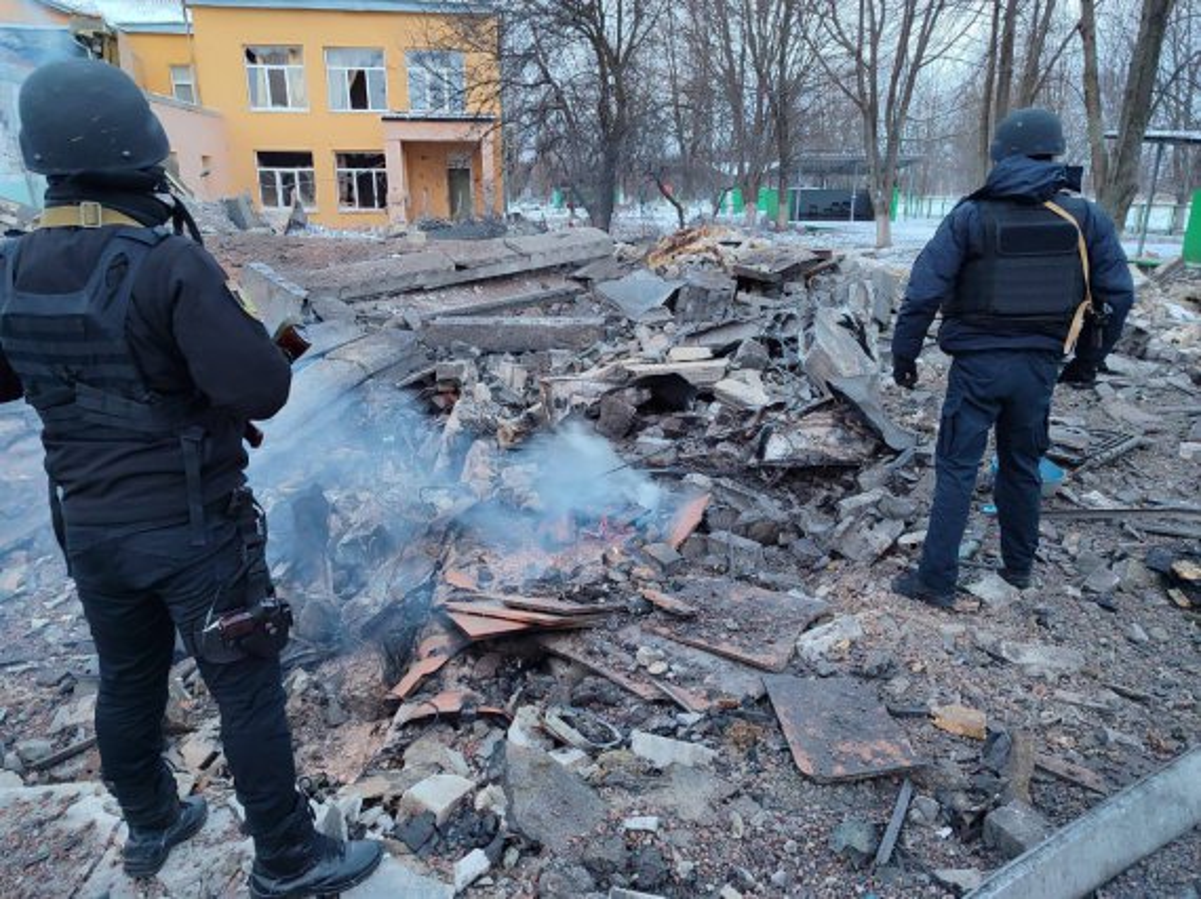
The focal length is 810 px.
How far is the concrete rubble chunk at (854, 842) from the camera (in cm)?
240.6
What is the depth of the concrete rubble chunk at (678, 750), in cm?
277.9
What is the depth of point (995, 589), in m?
3.887
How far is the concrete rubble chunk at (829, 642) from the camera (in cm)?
343.8
